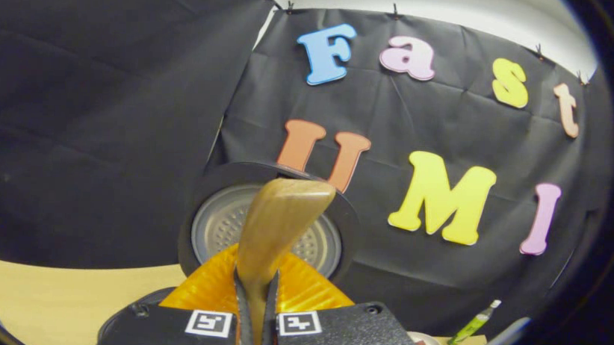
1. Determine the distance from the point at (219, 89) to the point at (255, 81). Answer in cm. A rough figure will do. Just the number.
17
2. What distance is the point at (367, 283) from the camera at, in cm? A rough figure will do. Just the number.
78
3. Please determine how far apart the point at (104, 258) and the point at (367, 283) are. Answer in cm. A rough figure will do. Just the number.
98
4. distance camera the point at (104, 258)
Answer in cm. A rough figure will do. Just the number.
61
